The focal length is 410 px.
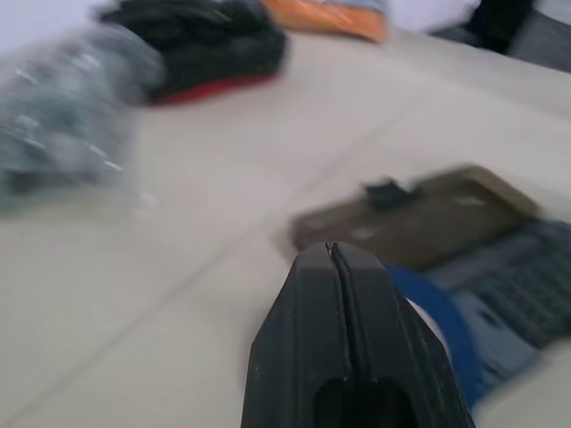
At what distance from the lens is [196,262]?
268 millimetres

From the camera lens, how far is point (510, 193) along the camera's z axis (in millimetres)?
350

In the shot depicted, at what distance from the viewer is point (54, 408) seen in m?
0.194

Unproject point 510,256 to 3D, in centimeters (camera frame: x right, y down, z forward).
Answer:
(15.8, 3.0, 27.9)

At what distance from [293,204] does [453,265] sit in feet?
0.411

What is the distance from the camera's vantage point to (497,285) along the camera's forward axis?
0.848 ft

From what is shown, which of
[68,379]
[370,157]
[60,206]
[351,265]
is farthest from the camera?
[370,157]

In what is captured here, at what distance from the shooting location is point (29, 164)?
297mm

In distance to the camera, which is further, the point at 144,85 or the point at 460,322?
the point at 144,85

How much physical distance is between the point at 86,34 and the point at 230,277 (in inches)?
10.31

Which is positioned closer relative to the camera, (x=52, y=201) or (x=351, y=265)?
(x=351, y=265)

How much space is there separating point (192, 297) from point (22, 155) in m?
0.169

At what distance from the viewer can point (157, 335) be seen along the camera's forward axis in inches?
8.95

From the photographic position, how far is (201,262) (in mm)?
269

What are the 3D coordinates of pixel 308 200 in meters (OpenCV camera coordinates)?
(0.018, -0.011, 0.323)

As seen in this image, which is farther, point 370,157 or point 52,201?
point 370,157

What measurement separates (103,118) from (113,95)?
0.149 ft

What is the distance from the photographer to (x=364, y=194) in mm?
333

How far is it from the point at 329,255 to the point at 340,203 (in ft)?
0.798

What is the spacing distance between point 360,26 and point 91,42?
1.533ft

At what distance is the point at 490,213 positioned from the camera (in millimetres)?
320

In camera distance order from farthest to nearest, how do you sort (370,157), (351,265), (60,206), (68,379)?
(370,157), (60,206), (68,379), (351,265)

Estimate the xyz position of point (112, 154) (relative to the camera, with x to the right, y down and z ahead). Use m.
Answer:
(-0.146, -0.051, 0.343)
